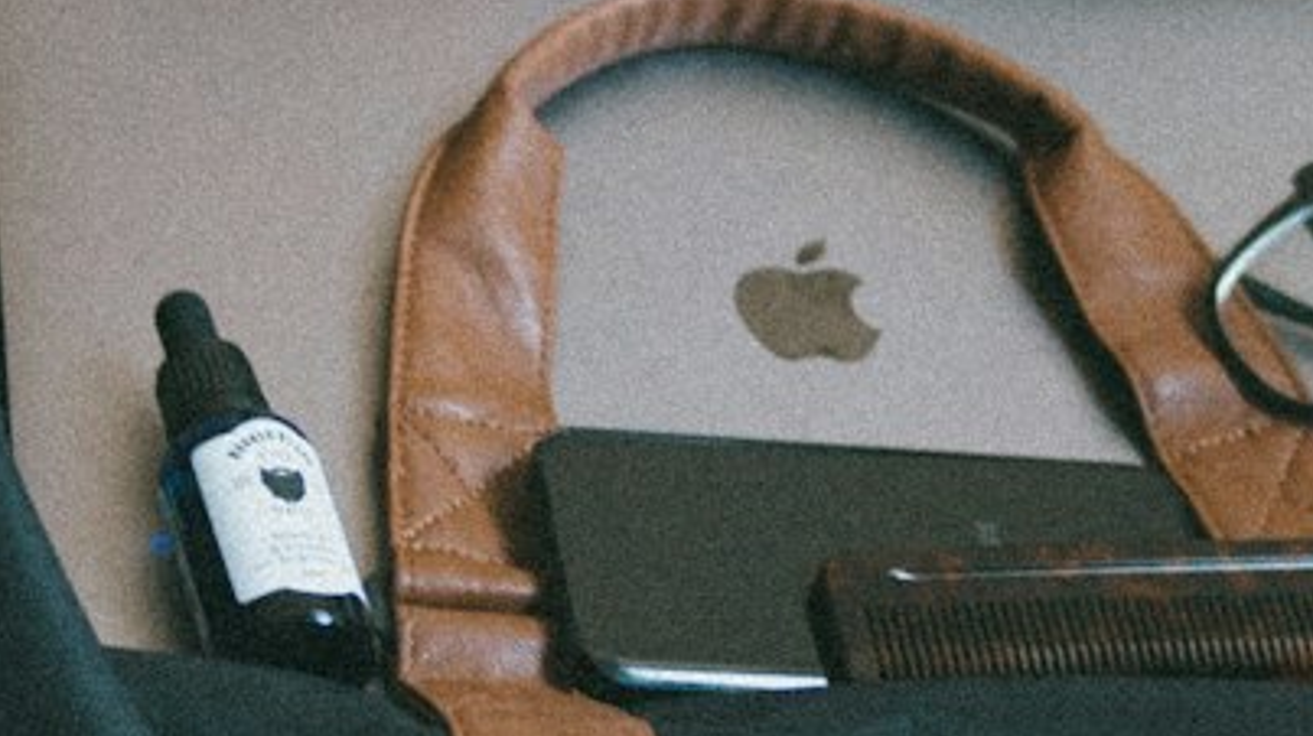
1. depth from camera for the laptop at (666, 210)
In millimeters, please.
1595mm.
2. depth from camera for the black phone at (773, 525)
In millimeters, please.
1529mm.
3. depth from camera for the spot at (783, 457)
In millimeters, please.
1550mm.
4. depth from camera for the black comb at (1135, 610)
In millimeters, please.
1511mm.
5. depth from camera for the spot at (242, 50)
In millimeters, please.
1581mm.
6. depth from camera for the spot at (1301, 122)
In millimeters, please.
1663mm.
